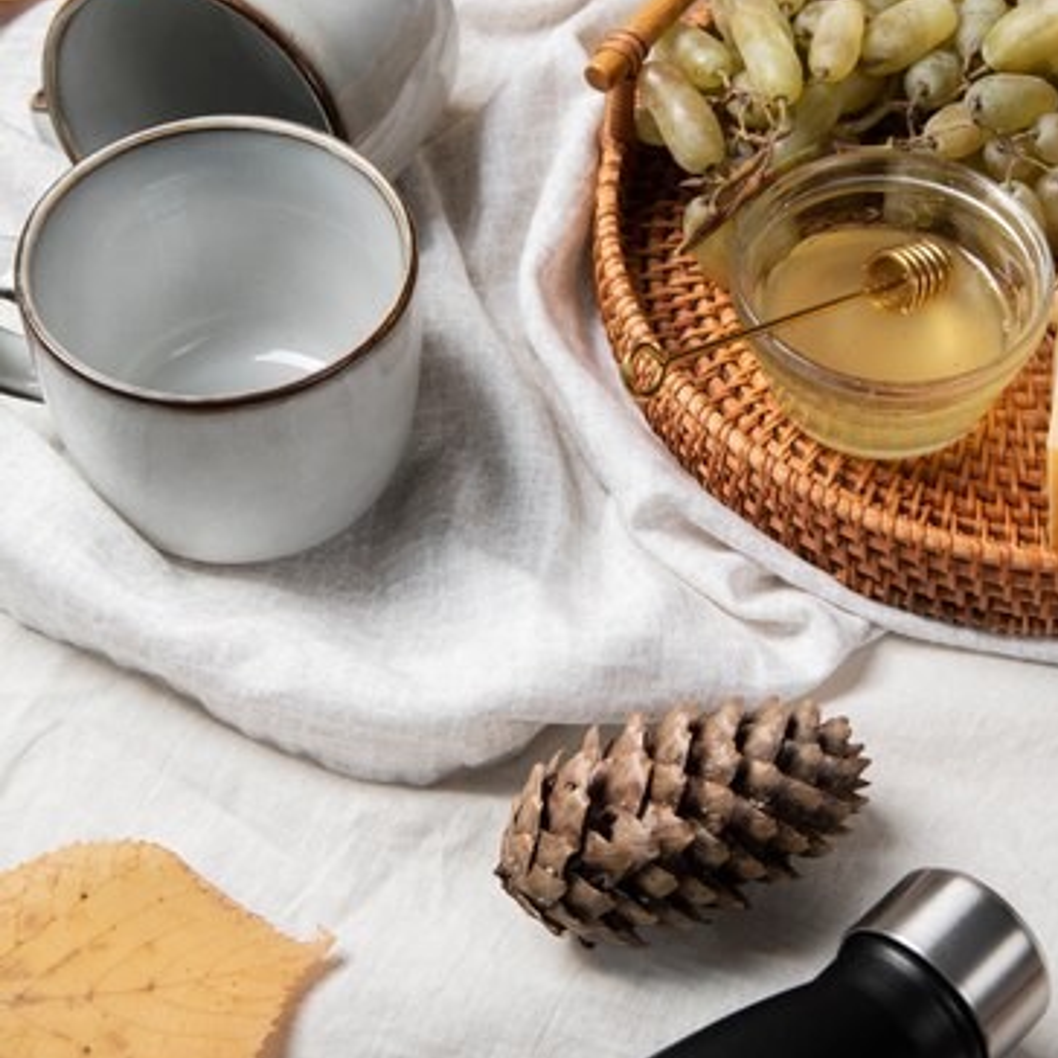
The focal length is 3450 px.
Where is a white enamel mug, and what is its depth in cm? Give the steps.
Position in the image: (260, 24)
Edge pixels: (45, 47), (451, 4)
Size in the image = sqrt((451 - 45)**2 + (47 - 4)**2) = 408 px
Actual size ~ 11.6 cm
Distance from the camera = focal length * actual size / size in the image = 3450 * 11.6 / 408 = 98.1 cm
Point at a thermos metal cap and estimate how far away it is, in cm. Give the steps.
Position in the image: (969, 949)
Edge pixels: (899, 882), (1039, 1018)
Size in the image = sqrt((1039 - 899)**2 + (1018 - 882)**2) = 195 px
Actual size ~ 4.5 cm
Distance from the camera = focal length * actual size / size in the image = 3450 * 4.5 / 195 = 79.6 cm
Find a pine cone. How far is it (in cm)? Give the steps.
Position in the image: (678, 815)
Edge pixels: (501, 882), (858, 751)
Size in the image = sqrt((858 - 501)**2 + (882 - 751)**2) = 380 px
Actual size ~ 9.2 cm
Distance from the camera = focal length * actual size / size in the image = 3450 * 9.2 / 380 = 83.5 cm
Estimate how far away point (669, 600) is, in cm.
91.9
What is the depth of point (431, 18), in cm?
99.3
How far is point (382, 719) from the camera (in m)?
0.88
